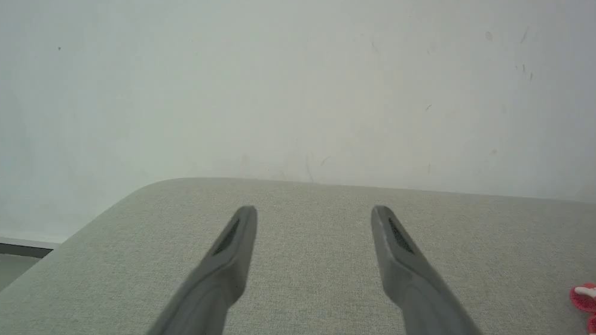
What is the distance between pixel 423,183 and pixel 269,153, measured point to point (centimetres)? 35.6 cm
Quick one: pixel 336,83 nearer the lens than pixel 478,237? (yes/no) no
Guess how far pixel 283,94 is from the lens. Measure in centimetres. 62.9 cm
